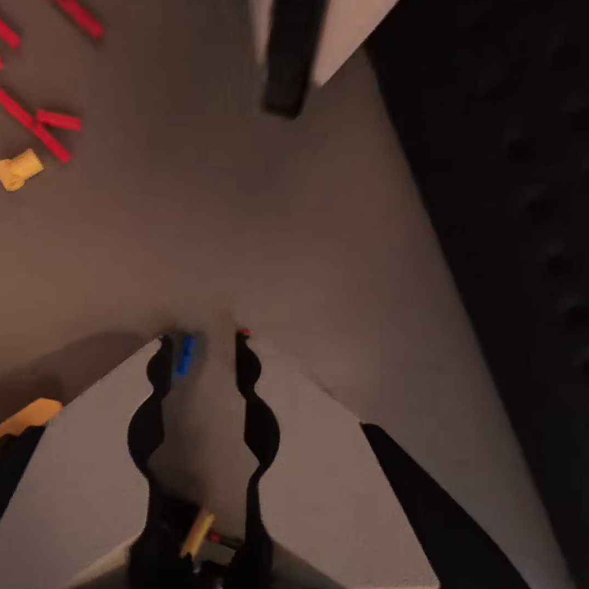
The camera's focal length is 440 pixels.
In this image, the depth of point <380, 206> is roughly 7.7 inches.
The Euclidean distance from point <325, 436> to point <519, 561> measures 6.9 inches.
Depth comparison of point <519, 561> and point <230, 477>: the farther is point <519, 561>.
Seen from the camera, point <461, 283> lies at a depth of 7.8 inches.
Point <437, 249> is at a depth of 7.9 inches.
